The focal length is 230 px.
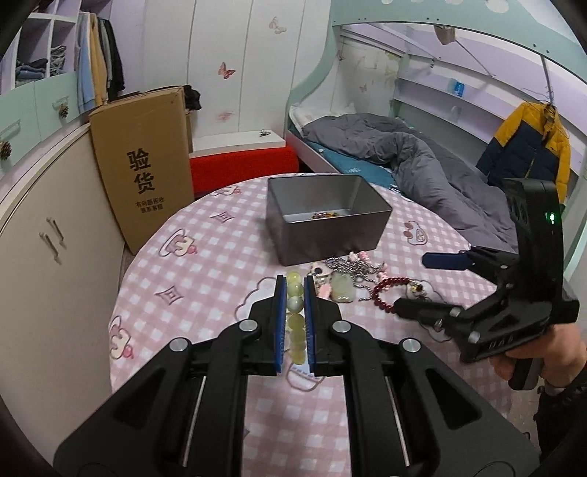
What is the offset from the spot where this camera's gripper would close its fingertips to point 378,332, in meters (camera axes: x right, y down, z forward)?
(0.087, 0.076, 0.076)

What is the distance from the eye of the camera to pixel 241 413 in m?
0.046

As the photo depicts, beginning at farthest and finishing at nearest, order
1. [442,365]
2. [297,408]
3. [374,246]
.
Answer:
[374,246]
[297,408]
[442,365]

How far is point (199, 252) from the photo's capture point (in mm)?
264

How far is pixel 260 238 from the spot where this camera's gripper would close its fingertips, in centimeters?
17.4

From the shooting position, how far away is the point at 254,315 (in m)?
0.089

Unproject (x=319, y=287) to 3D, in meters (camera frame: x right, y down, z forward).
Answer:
(0.026, 0.067, 0.243)

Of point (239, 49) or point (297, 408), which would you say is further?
point (239, 49)

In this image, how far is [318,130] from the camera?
142.6 centimetres

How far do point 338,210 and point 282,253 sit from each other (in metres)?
0.146

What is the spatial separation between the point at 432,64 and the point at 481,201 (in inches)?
57.39

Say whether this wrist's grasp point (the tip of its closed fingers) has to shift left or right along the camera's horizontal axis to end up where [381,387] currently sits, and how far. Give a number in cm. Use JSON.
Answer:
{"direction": "right", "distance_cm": 2.4}

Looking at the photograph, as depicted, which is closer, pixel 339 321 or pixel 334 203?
pixel 339 321

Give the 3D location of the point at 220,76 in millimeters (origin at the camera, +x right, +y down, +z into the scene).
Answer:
(-521, -1043, 1270)

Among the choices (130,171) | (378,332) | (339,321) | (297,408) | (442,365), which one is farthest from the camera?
(130,171)

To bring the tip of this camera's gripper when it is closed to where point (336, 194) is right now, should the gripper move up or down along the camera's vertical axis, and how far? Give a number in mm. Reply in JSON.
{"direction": "up", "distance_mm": 84}

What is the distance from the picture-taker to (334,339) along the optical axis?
7.3 cm

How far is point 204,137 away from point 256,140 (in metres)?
0.407

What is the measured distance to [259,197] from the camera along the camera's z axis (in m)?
0.368

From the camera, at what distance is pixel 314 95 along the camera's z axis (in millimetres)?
1623

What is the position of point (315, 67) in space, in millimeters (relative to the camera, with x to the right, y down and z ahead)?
(158, -1257, 1470)

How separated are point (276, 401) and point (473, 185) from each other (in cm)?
136.3

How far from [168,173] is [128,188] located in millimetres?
221

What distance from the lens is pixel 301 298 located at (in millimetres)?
120

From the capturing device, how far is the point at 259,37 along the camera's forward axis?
1167mm

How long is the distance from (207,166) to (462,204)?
138.2 centimetres

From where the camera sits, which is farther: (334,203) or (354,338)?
(334,203)
